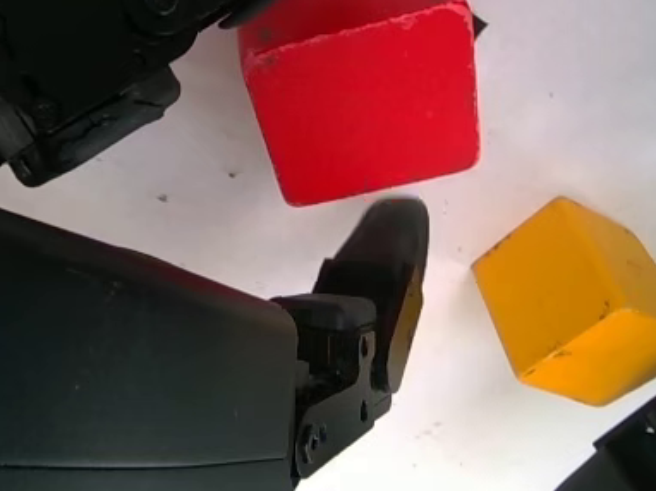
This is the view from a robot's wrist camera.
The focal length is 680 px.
Question: Excluding the object nearer the left edge of the view, which one remains, the yellow block seen at (x=591, y=323) or the red block seen at (x=358, y=66)?
Answer: The yellow block

Question: To bring the red block seen at (x=358, y=66) toward the yellow block seen at (x=591, y=323), should the gripper drag it rightward in the image?
Answer: Yes

